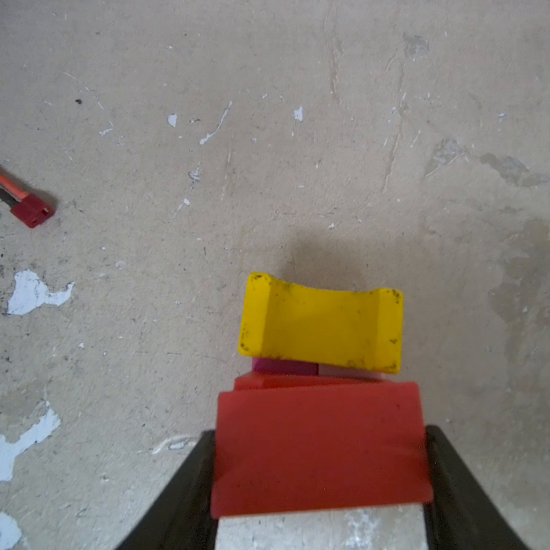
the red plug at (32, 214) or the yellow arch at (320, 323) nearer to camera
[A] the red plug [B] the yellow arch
[B] the yellow arch
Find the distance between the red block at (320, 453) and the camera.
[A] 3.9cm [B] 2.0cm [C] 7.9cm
[C] 7.9cm
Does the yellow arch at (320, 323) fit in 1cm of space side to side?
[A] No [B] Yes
[A] No
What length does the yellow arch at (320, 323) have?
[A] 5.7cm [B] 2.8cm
[A] 5.7cm
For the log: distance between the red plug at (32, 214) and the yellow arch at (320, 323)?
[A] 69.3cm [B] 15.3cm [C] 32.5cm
[B] 15.3cm
